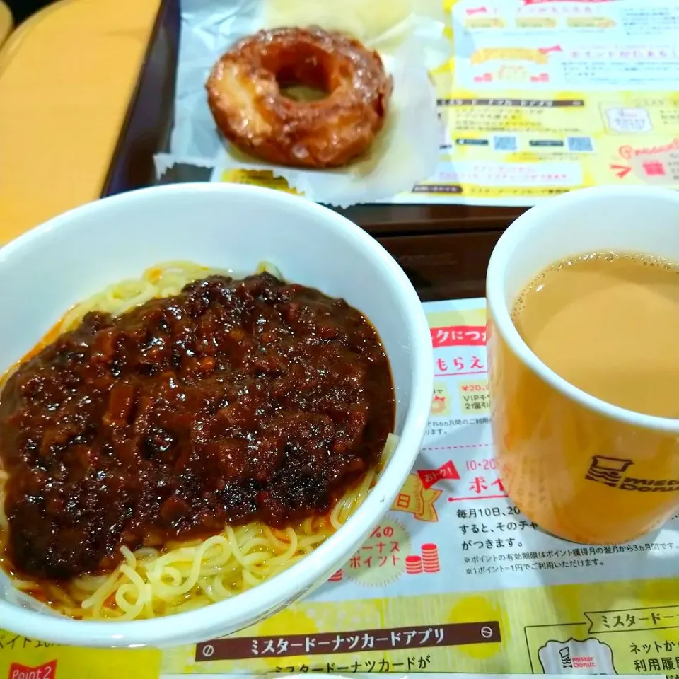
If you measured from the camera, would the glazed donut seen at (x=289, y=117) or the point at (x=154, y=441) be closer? point at (x=154, y=441)
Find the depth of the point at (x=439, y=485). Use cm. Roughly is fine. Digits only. 32
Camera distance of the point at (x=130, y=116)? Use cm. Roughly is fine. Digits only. 43
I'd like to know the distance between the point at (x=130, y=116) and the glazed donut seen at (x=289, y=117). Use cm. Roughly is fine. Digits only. 7
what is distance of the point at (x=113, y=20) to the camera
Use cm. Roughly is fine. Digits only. 46
